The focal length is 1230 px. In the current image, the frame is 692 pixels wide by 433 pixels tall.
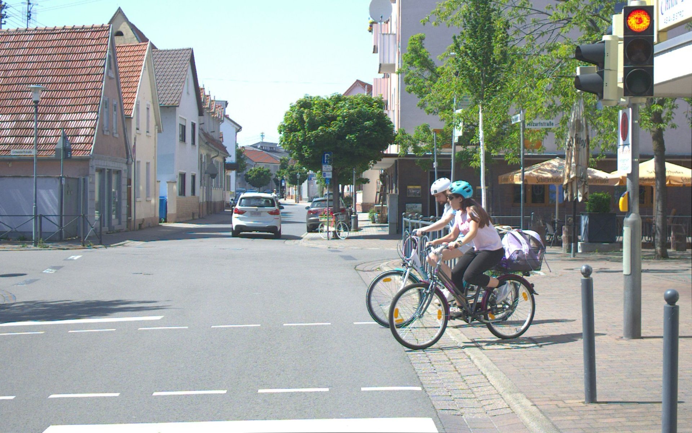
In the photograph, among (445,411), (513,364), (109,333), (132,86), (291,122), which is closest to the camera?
(445,411)

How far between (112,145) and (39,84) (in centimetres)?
364

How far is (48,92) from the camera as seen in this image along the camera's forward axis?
146ft

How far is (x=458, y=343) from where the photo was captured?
11.3m

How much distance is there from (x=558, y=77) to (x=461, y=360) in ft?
56.1

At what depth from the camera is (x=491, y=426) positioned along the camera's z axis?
7907mm

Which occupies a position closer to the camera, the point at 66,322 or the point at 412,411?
the point at 412,411

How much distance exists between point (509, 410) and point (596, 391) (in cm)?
86

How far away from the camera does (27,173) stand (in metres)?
43.0

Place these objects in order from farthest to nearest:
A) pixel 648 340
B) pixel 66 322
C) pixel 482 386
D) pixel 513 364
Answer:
pixel 66 322 > pixel 648 340 > pixel 513 364 > pixel 482 386

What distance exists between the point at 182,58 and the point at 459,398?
58.2m

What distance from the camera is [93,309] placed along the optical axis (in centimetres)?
1619

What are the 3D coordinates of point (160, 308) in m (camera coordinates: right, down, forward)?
(-2.37, 1.24, 15.98)

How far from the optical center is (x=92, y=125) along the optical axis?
141 ft

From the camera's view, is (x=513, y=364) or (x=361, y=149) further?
(x=361, y=149)

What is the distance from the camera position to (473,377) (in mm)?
9509

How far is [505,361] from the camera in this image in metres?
10.3

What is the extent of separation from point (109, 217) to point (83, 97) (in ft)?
14.2

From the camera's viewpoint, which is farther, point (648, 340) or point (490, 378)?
point (648, 340)

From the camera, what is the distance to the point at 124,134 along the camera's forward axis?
46.0 m

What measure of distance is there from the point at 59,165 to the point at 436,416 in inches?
1428

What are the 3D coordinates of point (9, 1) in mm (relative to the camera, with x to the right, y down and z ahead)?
(-18186, -11345, 67213)

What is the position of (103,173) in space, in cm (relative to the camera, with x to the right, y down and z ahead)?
(-830, -134, 4266)
